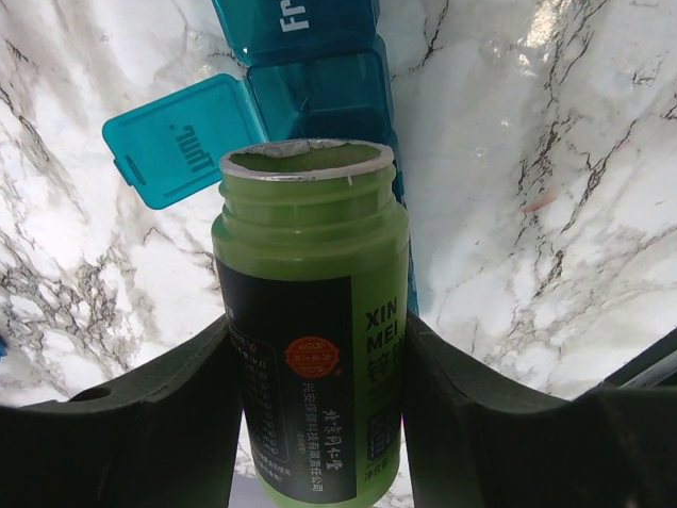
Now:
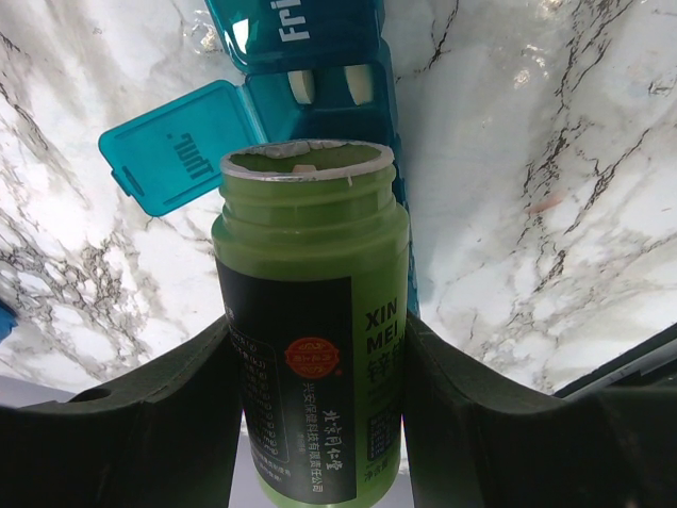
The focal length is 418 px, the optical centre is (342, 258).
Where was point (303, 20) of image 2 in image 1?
[303, 10]
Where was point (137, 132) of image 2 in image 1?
[141, 121]
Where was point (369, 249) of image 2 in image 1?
moved
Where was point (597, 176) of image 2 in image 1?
[589, 170]
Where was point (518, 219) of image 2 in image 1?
[515, 219]
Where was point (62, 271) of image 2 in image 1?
[56, 292]
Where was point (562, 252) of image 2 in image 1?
[560, 253]
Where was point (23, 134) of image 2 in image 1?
[26, 146]
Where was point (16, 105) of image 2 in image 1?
[20, 116]
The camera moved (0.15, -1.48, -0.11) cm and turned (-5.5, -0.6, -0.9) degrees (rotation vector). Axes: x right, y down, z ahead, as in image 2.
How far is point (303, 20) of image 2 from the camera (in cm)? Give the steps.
Same point in image 1: (303, 10)
Lens distortion: small
With the camera's turn undone = (303, 10) rotated by (5.5, 0.6, 0.9) degrees = (309, -48)
Parallax in y = -48 - 20 = -68 px
Pixels from centre = -48 - 258 = -306 px
Depth = (focal length * move down - pixels from centre * move ahead) / parallax = (418 * (-1.48) - (-306) * (-0.11)) / (-68) = (-618.64 - 33.66) / (-68) = -652.3 / (-68) = 9.6 cm
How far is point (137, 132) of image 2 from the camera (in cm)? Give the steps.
Same point in image 1: (141, 121)
Lens distortion: small
With the camera's turn undone = (141, 121) rotated by (5.5, 0.6, 0.9) degrees = (141, 73)
Parallax in y = 73 - 132 = -59 px
Pixels from centre = 73 - 258 = -185 px
Depth = (focal length * move down - pixels from centre * move ahead) / parallax = (418 * (-1.48) - (-185) * (-0.11)) / (-59) = (-618.64 - 20.35) / (-59) = -638.99 / (-59) = 10.8 cm
